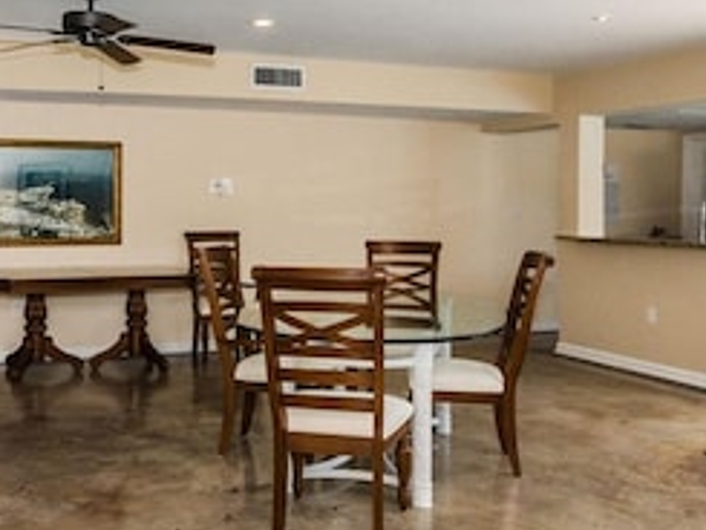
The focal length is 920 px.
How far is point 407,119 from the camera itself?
8285mm

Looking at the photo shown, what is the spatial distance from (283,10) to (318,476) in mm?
2917

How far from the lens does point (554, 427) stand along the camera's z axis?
5236mm

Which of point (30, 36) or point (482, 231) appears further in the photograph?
point (482, 231)

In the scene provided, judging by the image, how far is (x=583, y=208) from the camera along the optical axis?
7.68 metres

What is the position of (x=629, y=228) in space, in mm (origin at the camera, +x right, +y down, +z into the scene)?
(2663, -324, 9443)

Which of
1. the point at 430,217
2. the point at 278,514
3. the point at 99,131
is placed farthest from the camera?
the point at 430,217

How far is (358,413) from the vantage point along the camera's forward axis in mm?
3265

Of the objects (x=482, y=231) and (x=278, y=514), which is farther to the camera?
(x=482, y=231)

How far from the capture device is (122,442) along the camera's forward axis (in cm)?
465

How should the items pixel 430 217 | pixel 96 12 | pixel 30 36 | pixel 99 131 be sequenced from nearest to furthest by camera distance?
1. pixel 96 12
2. pixel 30 36
3. pixel 99 131
4. pixel 430 217

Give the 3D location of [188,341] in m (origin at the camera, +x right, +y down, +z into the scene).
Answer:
(-1.38, 0.64, 7.50)

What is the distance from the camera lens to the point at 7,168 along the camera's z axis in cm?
675

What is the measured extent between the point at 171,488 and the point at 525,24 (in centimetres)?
364

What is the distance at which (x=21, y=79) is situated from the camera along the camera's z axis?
617cm

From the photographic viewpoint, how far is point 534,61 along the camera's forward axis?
7218 millimetres

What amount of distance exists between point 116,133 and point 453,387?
13.7ft

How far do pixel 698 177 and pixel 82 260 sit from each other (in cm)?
600

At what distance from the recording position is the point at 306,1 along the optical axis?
206 inches

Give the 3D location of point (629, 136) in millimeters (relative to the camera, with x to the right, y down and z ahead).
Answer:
(2639, -1218, 9432)

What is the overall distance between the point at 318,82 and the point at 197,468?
378 cm

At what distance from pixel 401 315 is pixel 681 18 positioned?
2756 mm

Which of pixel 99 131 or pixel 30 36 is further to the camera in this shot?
pixel 99 131
